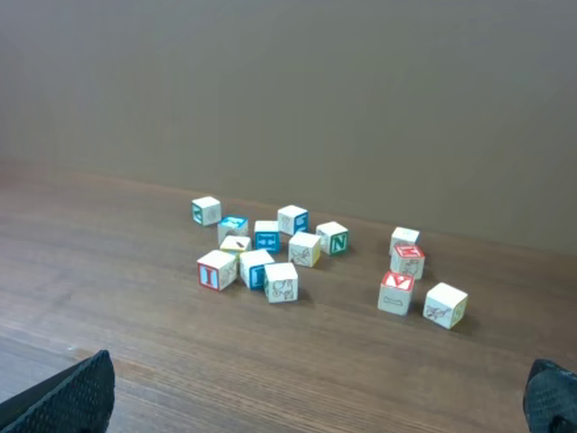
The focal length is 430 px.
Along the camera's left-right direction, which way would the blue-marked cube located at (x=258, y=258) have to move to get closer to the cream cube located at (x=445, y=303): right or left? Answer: Right.
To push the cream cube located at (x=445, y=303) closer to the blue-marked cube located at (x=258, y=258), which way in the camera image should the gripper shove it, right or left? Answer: Left.
